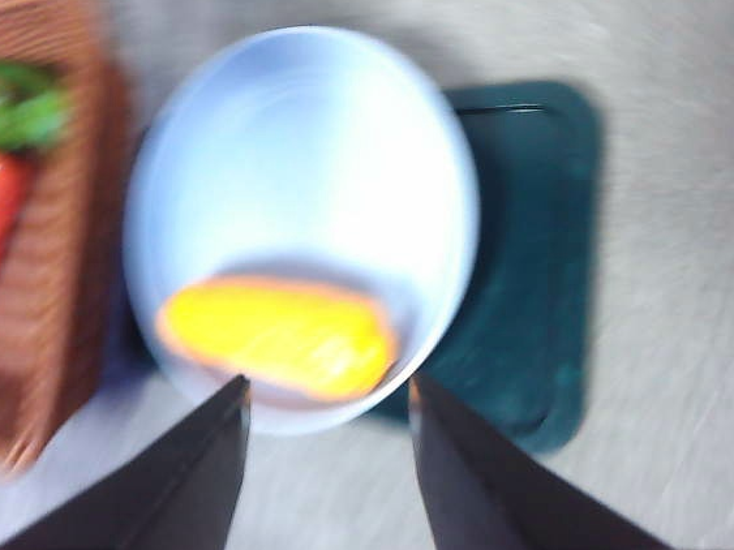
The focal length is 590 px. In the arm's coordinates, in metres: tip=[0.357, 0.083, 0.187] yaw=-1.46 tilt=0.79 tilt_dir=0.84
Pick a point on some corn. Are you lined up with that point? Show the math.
Corn: pixel (313, 338)
Spot straight below the gripper: (530, 382)
Error right in the picture: about -0.077 m
Error up in the picture: about 0.017 m
Picture right, in the arm's axes = (cos(yaw), sin(yaw)) = (cos(-1.46), sin(-1.46)) = (0.111, -0.994)
Picture up, in the arm's axes = (-sin(yaw), cos(yaw)) = (0.994, 0.111)
Move = error right * picture right + error up * picture up = -0.077 * (0.111, -0.994) + 0.017 * (0.994, 0.111) = (0.008, 0.078) m
Target = tip + move = (0.357, 0.083) + (0.008, 0.078) = (0.365, 0.161) m
Distance to move = sqrt(0.008^2 + 0.078^2) = 0.078 m
Lined up (within 0.02 m)? 0.078 >= 0.02, so no
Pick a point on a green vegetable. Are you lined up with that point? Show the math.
Green vegetable: pixel (26, 115)
Spot straight below the gripper: (530, 382)
Error right in the picture: about -0.286 m
Error up in the picture: about 0.159 m
Picture right, in the arm's axes = (cos(yaw), sin(yaw)) = (cos(-1.46), sin(-1.46)) = (0.111, -0.994)
Picture up, in the arm's axes = (-sin(yaw), cos(yaw)) = (0.994, 0.111)
Move = error right * picture right + error up * picture up = -0.286 * (0.111, -0.994) + 0.159 * (0.994, 0.111) = (0.126, 0.302) m
Target = tip + move = (0.357, 0.083) + (0.126, 0.302) = (0.483, 0.385) m
Distance to move = sqrt(0.126^2 + 0.302^2) = 0.327 m
Lined up (within 0.02 m)? 0.327 >= 0.02, so no
